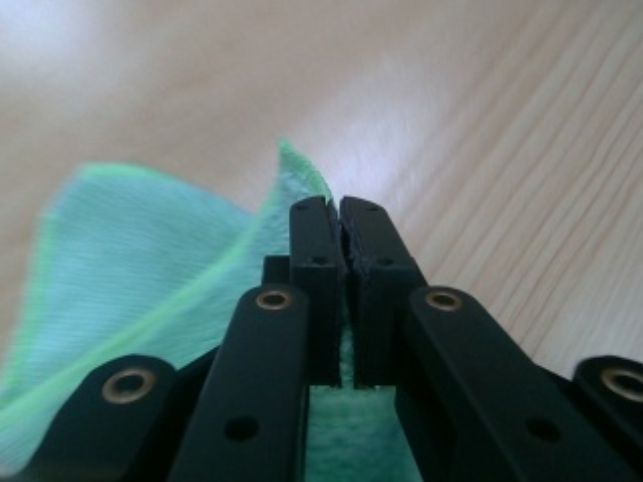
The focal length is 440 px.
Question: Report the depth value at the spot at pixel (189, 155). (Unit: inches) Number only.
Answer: 7.2

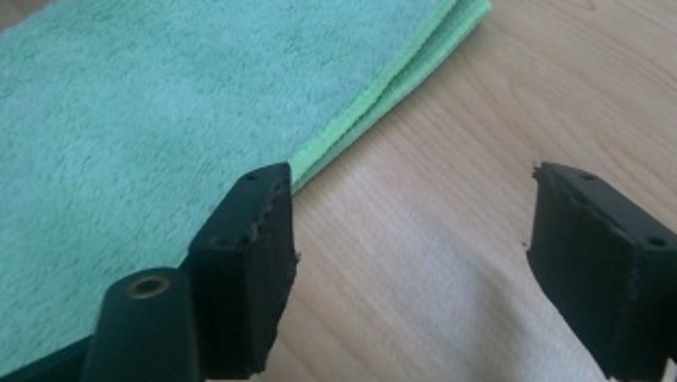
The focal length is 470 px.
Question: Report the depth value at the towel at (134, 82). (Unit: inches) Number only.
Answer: 6.6

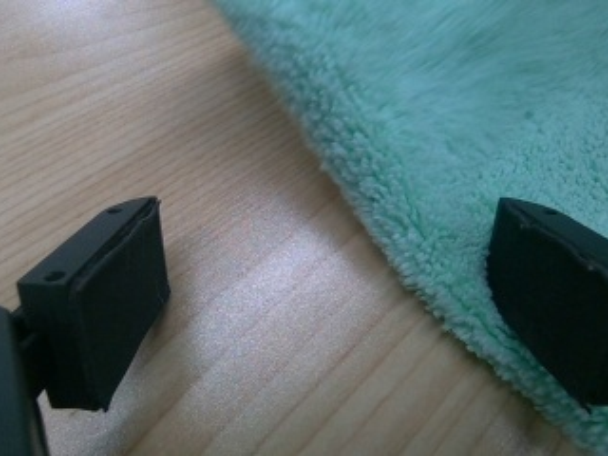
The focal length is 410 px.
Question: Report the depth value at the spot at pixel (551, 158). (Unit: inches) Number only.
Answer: 4.2

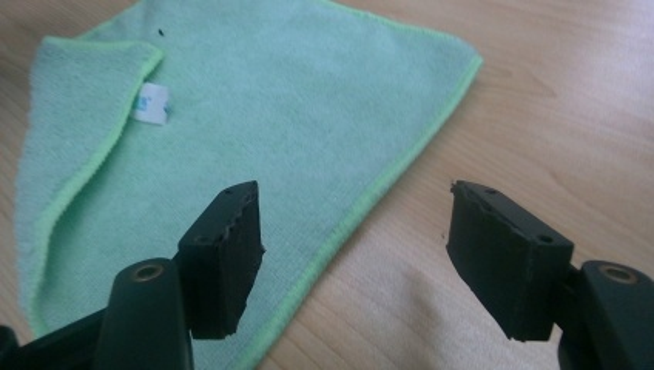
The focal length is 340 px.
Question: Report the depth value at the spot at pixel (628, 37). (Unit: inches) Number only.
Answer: 7.7

